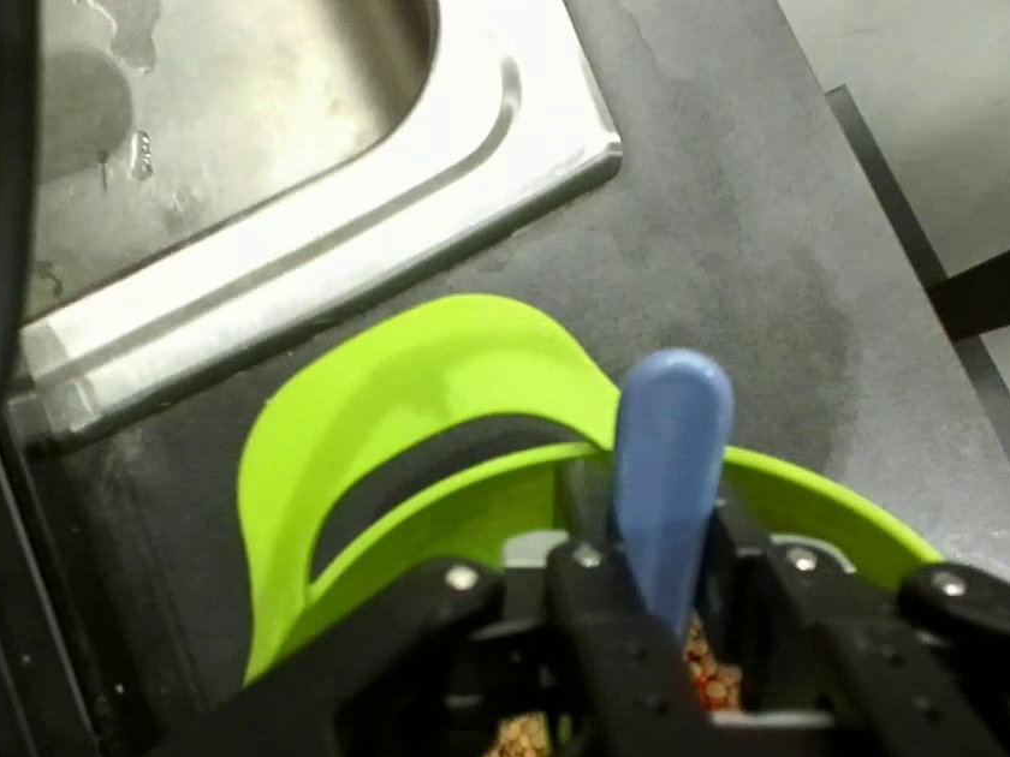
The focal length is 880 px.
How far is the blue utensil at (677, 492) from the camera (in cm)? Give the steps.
Real span ≈ 1.7 cm
Edges: (614, 482), (716, 499)
Apparent span = √((716 − 614)² + (499 − 482)²) = 103 px
Depth = focal length × real span / apparent span = 880 × 1.7 / 103 = 14.5 cm
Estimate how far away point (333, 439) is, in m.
0.199
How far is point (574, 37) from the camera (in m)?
0.274
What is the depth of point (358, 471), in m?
0.196
